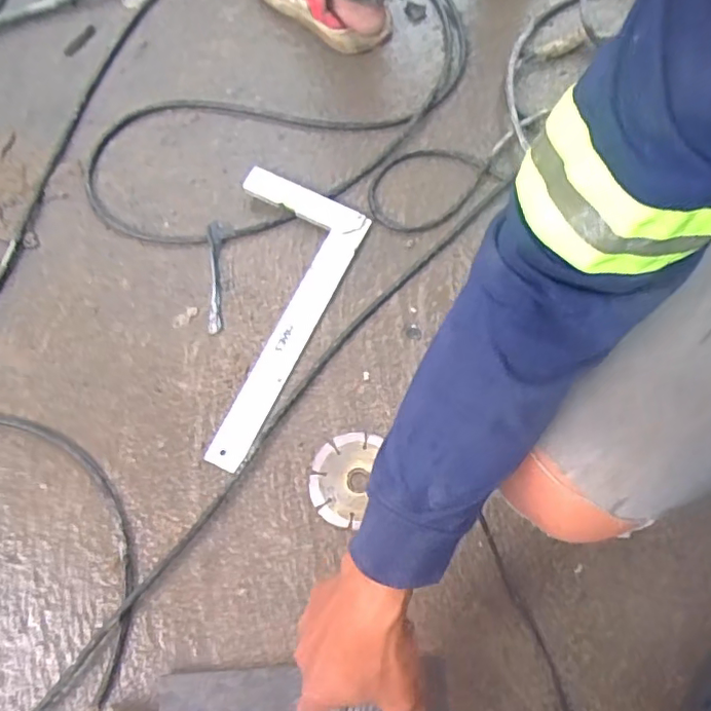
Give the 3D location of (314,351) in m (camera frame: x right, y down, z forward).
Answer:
(-0.048, -0.003, 0.694)

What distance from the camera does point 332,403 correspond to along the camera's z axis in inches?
26.36

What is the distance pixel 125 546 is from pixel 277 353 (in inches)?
10.62

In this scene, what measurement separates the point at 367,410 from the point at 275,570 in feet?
0.665

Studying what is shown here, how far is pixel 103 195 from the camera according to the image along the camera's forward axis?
2.628 ft

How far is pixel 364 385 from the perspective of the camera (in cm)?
67.5

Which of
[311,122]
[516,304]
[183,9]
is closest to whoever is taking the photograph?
[516,304]

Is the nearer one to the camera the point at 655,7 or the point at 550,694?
the point at 655,7

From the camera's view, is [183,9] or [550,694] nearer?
[550,694]

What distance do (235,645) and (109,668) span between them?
13.1cm

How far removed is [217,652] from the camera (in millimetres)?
576

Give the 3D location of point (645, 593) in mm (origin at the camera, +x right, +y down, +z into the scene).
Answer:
(299, 245, 576)

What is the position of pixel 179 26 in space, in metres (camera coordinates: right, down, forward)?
(-0.261, -0.485, 0.900)

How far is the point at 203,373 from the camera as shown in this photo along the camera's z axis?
0.688 metres

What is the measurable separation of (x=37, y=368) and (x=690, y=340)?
0.689 meters

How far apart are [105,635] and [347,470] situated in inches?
11.89

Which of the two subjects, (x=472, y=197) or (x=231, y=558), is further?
(x=472, y=197)

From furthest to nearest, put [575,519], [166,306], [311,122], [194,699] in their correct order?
1. [311,122]
2. [166,306]
3. [194,699]
4. [575,519]

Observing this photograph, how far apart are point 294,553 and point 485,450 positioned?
33.8 centimetres

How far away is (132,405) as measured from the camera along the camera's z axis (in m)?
0.675

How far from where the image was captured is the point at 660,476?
1.169 ft

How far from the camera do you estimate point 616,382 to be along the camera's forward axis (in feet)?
1.187

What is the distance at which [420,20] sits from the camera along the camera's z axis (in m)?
0.878
